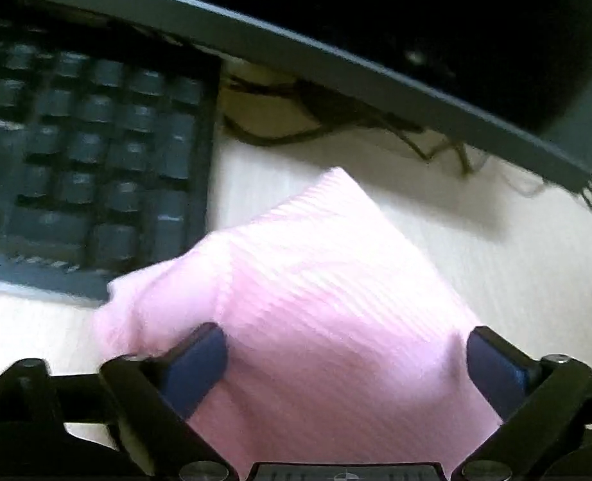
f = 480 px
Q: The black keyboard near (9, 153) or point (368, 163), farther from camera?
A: Point (368, 163)
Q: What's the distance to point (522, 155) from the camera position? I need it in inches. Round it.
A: 9in
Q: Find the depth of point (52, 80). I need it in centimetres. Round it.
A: 21cm
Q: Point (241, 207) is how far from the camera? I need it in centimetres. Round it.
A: 29cm
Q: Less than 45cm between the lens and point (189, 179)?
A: Yes
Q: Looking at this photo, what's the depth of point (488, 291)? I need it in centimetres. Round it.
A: 33cm
